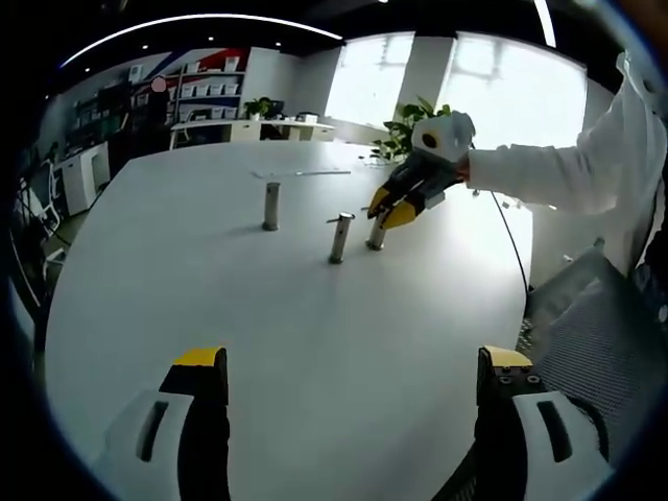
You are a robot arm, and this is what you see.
### Which is farther away in this picture, point (264, 435) or point (350, 283)? Tell me briefly.
Given point (264, 435) and point (350, 283), the farther one from the lens is point (350, 283).

### Which is farther away in this picture, point (515, 289) or point (346, 171)? Tell me briefly.
Given point (515, 289) and point (346, 171), the farther one from the lens is point (346, 171).

### Which is farther away in this picture, point (240, 134) or point (275, 301)? Tell me briefly.
Given point (240, 134) and point (275, 301), the farther one from the lens is point (240, 134).

### How much distance separates the camera from point (203, 98)? Tell me briefly.
The camera sees point (203, 98) at a depth of 297.9 cm.

### Give an estimate of the distance between point (346, 171) and point (350, 283). Tell me briefly.
A straight line from point (346, 171) to point (350, 283) would be 48.6 cm long.

